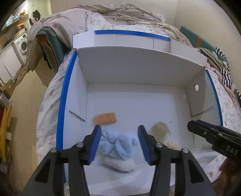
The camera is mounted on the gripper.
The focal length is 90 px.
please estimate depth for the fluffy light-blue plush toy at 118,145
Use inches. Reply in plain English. From the viewpoint of this photo, the fluffy light-blue plush toy at 118,145 is 6.4 inches away.
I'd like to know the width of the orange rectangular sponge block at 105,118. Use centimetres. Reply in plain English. The breadth of the orange rectangular sponge block at 105,118 is about 2.9 centimetres.
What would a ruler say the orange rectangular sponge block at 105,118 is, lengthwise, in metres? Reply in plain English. The length of the orange rectangular sponge block at 105,118 is about 0.056 metres.
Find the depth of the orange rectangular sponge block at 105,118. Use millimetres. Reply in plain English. From where the picture was taken, the orange rectangular sponge block at 105,118 is about 214 millimetres away.
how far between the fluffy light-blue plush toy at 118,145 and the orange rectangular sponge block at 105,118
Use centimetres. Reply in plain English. The 3D distance between the fluffy light-blue plush toy at 118,145 and the orange rectangular sponge block at 105,118 comes to 7.4 centimetres.
